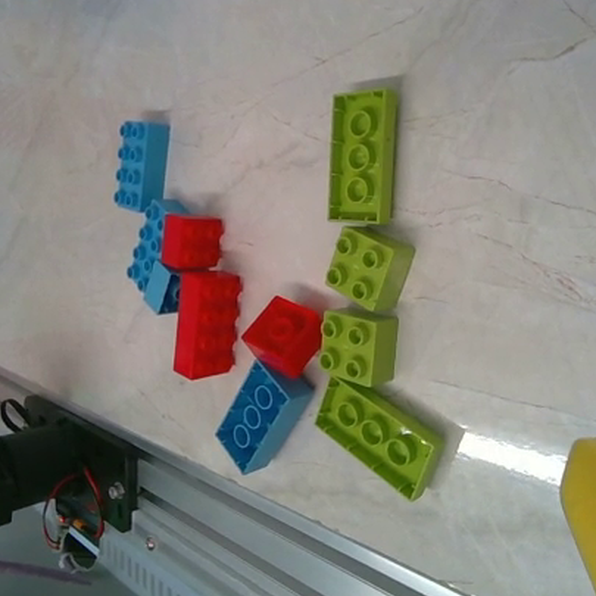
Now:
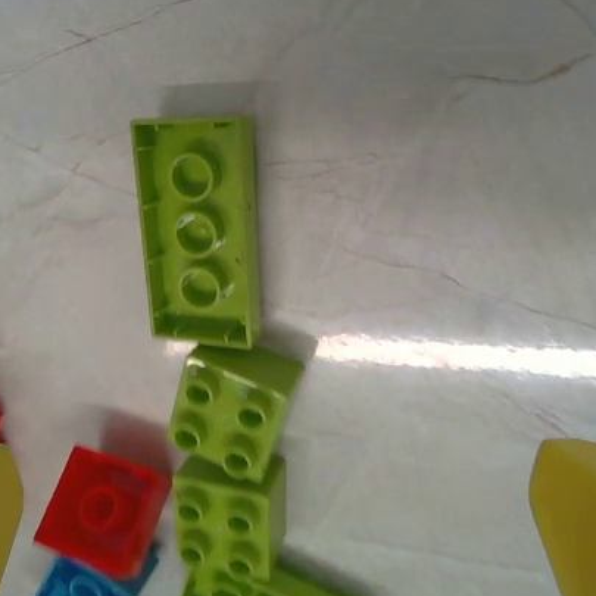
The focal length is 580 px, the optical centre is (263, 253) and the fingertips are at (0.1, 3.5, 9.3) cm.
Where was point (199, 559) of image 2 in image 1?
[330, 365]
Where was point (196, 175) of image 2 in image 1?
[363, 124]
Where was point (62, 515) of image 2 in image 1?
[259, 329]
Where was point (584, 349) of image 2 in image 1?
[589, 229]
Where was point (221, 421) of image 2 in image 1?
[354, 268]
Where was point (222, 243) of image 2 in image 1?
[373, 164]
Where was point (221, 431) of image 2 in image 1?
[354, 275]
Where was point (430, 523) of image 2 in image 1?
[487, 369]
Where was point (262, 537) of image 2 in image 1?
[370, 352]
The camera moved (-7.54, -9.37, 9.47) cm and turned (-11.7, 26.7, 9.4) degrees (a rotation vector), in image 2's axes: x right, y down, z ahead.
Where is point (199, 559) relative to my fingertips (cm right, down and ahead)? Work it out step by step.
Same point in image 1: (330, 365)
Lens distortion: small
Corrected for the turn = (330, 365) rotated by (11.7, -26.7, -9.4) degrees = (61, 257)
Parallax in y = 257 - 559 = -302 px
Pixels from centre = 257 - 253 = 4 px
Depth = (focal length * move down - pixels from centre * move ahead) / parallax = (580 * (-9.37) - 4 * 9.47) / (-302) = (-5434.6 - 37.88) / (-302) = -5472.48 / (-302) = 18.1 cm
Right of the camera = (x - centre x) * depth / focal length = (199 - 263) * 18.1 / 580 = -2.0 cm
Down from the camera = (y - centre y) * depth / focal length = (559 - 253) * 18.1 / 580 = 9.5 cm
From the fingertips = (right, down, depth) - fingertips = (-2.0, 9.5, 18.1) - (0.1, 3.5, 9.3) = (-2.1, 6.0, 8.8) cm
Is that point where the fingertips would close? no
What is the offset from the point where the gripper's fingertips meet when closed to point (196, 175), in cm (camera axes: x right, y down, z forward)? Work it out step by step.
Same point in image 1: (363, 124)
Lens distortion: small
Corrected for the turn = (363, 124) rotated by (11.7, -26.7, -9.4) degrees = (47, -11)
Parallax in y = -11 - 175 = -186 px
Pixels from centre = -11 - 253 = -264 px
Depth = (focal length * move down - pixels from centre * move ahead) / parallax = (580 * (-9.37) - (-264) * 9.47) / (-186) = (-5434.6 - (-2500.08)) / (-186) = -2934.52 / (-186) = 15.8 cm
Right of the camera = (x - centre x) * depth / focal length = (196 - 263) * 15.8 / 580 = -1.8 cm
Down from the camera = (y - centre y) * depth / focal length = (175 - 253) * 15.8 / 580 = -2.1 cm
From the fingertips = (right, down, depth) - fingertips = (-1.8, -2.1, 15.8) - (0.1, 3.5, 9.3) = (-1.9, -5.6, 6.5) cm
Is that point where the fingertips would close? no
